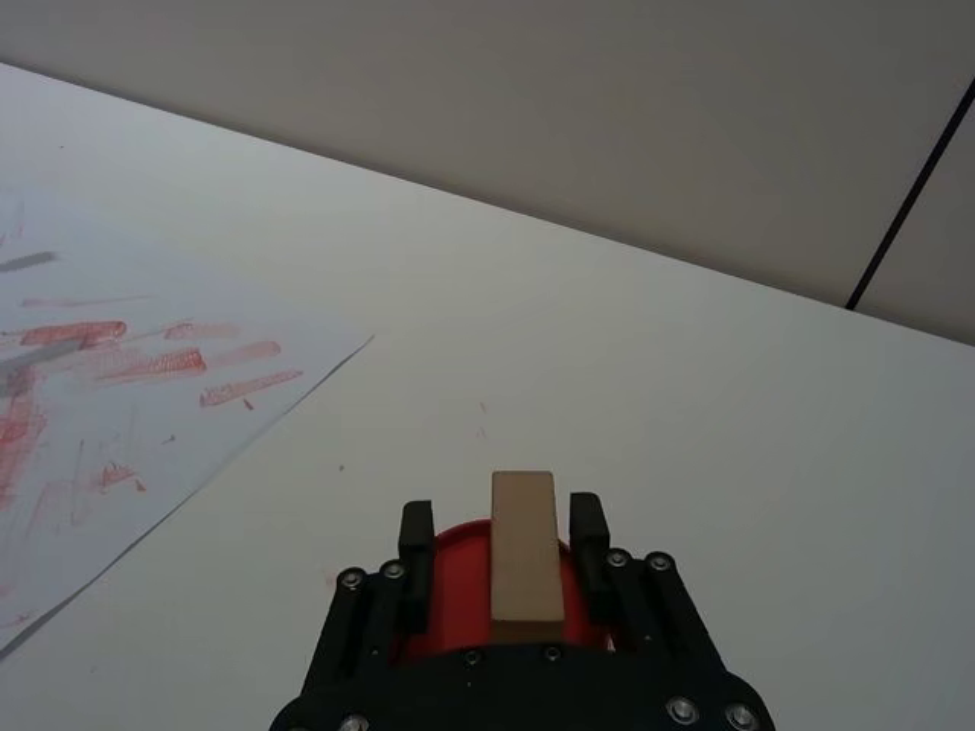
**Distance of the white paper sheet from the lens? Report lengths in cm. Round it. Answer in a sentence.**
From the look of it, the white paper sheet is 26 centimetres from the camera.

